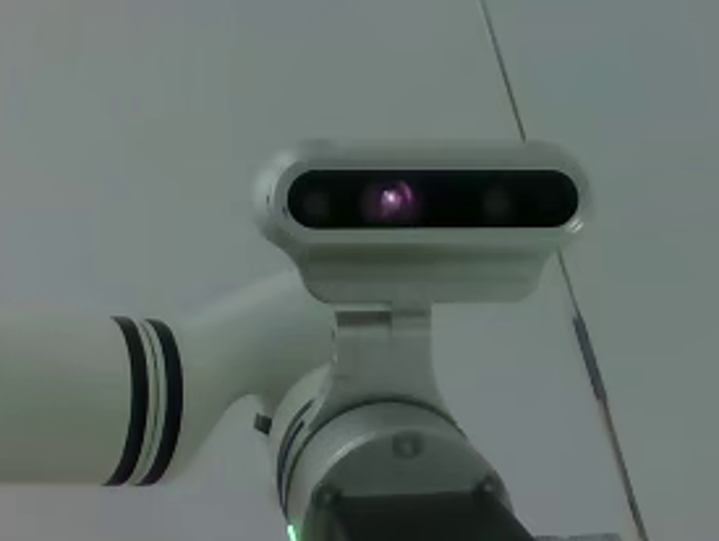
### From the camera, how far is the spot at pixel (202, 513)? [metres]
0.76

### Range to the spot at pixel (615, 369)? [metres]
0.77

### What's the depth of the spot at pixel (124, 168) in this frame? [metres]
0.74

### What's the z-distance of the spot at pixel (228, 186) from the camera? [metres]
0.75

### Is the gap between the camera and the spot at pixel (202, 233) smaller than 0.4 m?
No.

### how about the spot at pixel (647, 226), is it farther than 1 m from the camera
No.

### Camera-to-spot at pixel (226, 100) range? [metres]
0.74

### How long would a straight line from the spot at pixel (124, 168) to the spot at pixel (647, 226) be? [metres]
0.25

